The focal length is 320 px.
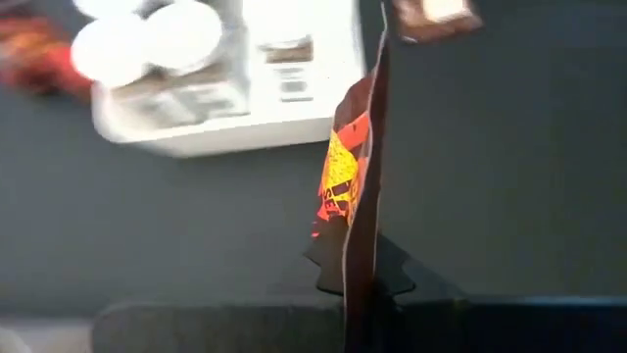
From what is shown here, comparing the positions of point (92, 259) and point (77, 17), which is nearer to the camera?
point (92, 259)

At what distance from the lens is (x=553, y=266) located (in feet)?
0.907

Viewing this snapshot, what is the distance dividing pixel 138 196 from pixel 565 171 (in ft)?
1.314

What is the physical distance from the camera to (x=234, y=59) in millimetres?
230

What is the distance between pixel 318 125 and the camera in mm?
244

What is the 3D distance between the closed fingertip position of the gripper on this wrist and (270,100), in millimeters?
147

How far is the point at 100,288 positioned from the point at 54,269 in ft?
0.157

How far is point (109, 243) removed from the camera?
29.0 centimetres

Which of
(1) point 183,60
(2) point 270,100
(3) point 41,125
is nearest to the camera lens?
(1) point 183,60

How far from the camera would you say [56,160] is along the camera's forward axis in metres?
0.305

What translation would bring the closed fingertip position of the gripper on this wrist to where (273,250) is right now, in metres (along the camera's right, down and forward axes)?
(-0.048, 0.045, 0.176)

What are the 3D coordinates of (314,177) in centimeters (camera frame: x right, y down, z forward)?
(-0.1, -0.2, 29.7)

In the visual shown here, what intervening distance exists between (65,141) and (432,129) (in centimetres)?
35.8

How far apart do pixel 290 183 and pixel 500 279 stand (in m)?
0.204

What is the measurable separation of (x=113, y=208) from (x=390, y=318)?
312 millimetres

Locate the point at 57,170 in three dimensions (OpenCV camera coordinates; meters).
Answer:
(-0.250, -0.009, 0.303)

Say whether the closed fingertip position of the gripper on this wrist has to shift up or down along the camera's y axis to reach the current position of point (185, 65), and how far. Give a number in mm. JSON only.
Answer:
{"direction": "up", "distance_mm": 93}

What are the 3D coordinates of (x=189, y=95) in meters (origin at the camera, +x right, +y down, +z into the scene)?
(-0.091, -0.060, 0.228)

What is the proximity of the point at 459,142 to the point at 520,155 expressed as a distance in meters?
0.058

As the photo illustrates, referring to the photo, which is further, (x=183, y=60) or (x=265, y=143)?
(x=265, y=143)

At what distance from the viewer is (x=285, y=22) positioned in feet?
0.657

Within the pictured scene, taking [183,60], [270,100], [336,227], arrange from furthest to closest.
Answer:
[270,100]
[183,60]
[336,227]

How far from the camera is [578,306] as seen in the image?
0.116ft

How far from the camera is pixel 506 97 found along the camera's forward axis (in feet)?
1.007

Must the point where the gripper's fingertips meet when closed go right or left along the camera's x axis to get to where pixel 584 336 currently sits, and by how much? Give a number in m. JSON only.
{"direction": "right", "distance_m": 0.019}

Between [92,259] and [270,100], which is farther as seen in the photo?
[92,259]

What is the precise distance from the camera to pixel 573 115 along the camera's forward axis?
0.302m
